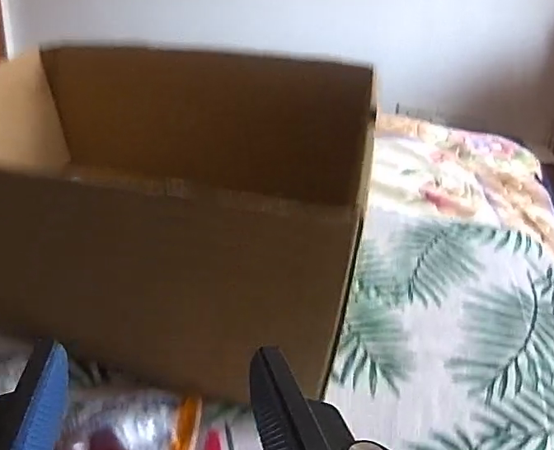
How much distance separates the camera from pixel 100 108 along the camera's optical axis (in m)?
0.434

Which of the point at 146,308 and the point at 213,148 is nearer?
the point at 146,308

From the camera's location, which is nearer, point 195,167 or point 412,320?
point 412,320

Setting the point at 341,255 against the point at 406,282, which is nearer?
the point at 341,255

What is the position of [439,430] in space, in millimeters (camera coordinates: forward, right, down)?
(246, 91, 106)

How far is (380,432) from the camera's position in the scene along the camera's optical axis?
0.244 m

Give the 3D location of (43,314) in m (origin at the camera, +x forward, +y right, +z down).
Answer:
(0.249, -0.124, 0.049)

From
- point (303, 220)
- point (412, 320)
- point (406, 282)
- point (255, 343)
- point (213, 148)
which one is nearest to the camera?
point (303, 220)

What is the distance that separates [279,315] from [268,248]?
0.034 metres

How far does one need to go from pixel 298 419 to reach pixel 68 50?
42.1 centimetres

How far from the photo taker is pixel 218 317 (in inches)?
8.56

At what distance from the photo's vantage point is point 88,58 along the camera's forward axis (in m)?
0.412

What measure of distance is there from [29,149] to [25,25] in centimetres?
205.5

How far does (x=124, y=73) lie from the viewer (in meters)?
0.413

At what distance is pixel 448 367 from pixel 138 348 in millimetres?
180

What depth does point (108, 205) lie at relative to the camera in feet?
0.642

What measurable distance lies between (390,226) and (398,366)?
0.154m

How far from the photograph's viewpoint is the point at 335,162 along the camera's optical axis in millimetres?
413

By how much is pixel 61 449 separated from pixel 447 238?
12.80 inches

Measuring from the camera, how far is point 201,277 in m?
0.206

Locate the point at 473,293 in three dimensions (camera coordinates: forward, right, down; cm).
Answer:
(34.6, 14.4, 4.8)

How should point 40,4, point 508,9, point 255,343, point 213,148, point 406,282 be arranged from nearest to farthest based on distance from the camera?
point 255,343
point 406,282
point 213,148
point 508,9
point 40,4

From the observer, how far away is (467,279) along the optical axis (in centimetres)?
36.0
